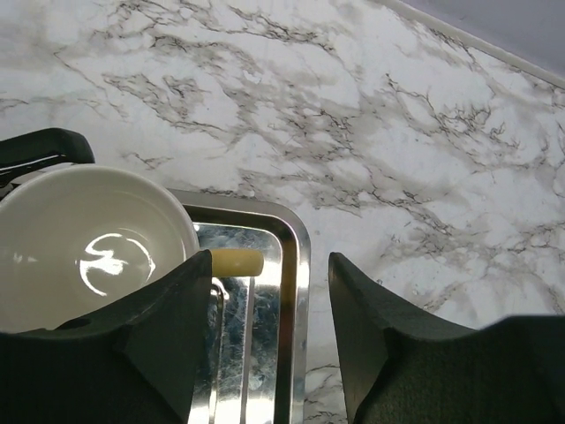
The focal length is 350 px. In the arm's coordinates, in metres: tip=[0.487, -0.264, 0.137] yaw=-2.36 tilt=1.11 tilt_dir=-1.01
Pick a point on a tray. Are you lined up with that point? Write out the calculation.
Tray: pixel (253, 364)
Spot straight below the gripper: (251, 263)
Gap right in the image ≈ 0.033 m
Gap up in the image ≈ -0.069 m
Image right, in the arm's axes = (cos(yaw), sin(yaw)) = (cos(-2.36), sin(-2.36)) = (-0.710, -0.704)
Image up, in the arm's axes = (-sin(yaw), cos(yaw)) = (0.704, -0.710)
Move = gap right × image right + gap up × image up = 0.033 × (-0.710, -0.704) + (-0.069) × (0.704, -0.710) = (-0.072, 0.026) m
Target = tip + move = (0.487, -0.264) + (-0.072, 0.026) = (0.415, -0.238) m
Length of the move = √((-0.072)² + 0.026²) = 0.077 m
Lined up (within 0.02 m)? 0.077 ≥ 0.02, so no
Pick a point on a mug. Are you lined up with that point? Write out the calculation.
Mug: pixel (91, 233)
Spot straight below the gripper: (251, 263)
Gap right in the image ≈ -0.073 m
Gap up in the image ≈ 0.012 m
Image right, in the arm's axes = (cos(yaw), sin(yaw)) = (cos(-2.36), sin(-2.36)) = (-0.710, -0.704)
Image up, in the arm's axes = (-sin(yaw), cos(yaw)) = (0.704, -0.710)
Move = gap right × image right + gap up × image up = -0.073 × (-0.710, -0.704) + 0.012 × (0.704, -0.710) = (0.060, 0.043) m
Target = tip + move = (0.487, -0.264) + (0.060, 0.043) = (0.547, -0.221) m
Length of the move = √(0.060² + 0.043²) = 0.074 m
Lined up (within 0.02 m)? 0.074 ≥ 0.02, so no
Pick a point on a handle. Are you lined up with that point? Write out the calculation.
Handle: pixel (26, 154)
Spot straight below the gripper: (251, 263)
Gap right in the image ≈ -0.096 m
Gap up in the image ≈ 0.041 m
Image right, in the arm's axes = (cos(yaw), sin(yaw)) = (cos(-2.36), sin(-2.36)) = (-0.710, -0.704)
Image up, in the arm's axes = (-sin(yaw), cos(yaw)) = (0.704, -0.710)
Move = gap right × image right + gap up × image up = -0.096 × (-0.710, -0.704) + 0.041 × (0.704, -0.710) = (0.097, 0.038) m
Target = tip + move = (0.487, -0.264) + (0.097, 0.038) = (0.584, -0.226) m
Length of the move = √(0.097² + 0.038²) = 0.104 m
Lined up (within 0.02 m)? 0.104 ≥ 0.02, so no
